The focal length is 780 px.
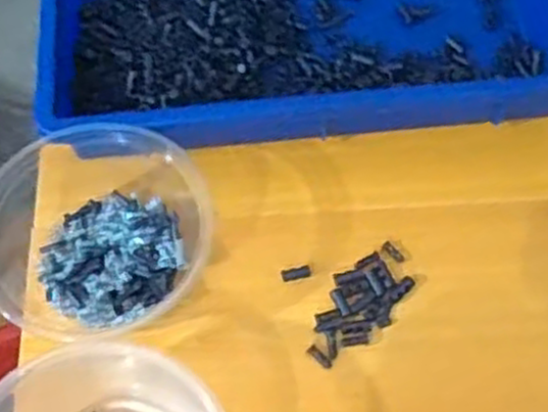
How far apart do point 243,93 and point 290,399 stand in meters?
0.21

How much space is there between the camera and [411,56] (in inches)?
21.97

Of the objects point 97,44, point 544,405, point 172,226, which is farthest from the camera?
point 97,44

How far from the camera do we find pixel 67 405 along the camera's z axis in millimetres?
461

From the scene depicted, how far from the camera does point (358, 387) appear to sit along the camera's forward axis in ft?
1.54

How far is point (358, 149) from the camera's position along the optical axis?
536 millimetres

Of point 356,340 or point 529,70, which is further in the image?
point 529,70

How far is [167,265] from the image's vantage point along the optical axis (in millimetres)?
492

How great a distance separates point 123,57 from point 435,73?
0.22 meters

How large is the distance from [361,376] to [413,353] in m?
0.04

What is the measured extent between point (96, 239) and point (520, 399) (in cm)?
27.5

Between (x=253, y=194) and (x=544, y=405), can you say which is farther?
(x=253, y=194)

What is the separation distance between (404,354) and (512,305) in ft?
0.24

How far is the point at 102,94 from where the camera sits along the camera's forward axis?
0.53 meters

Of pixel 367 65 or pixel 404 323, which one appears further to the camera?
pixel 367 65

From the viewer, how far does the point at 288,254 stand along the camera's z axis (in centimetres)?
50.7

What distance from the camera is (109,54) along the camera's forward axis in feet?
1.82

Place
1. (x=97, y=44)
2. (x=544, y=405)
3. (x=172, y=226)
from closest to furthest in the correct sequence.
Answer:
1. (x=544, y=405)
2. (x=172, y=226)
3. (x=97, y=44)

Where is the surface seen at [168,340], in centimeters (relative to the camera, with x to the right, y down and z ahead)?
(-6.4, 8.2, 48.5)

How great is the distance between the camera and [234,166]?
1.745ft

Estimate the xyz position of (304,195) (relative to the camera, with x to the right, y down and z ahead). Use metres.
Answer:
(0.021, -0.007, 0.524)

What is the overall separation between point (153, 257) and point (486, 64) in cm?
27.4

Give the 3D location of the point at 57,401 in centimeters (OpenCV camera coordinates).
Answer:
(-12.5, 11.3, 46.1)
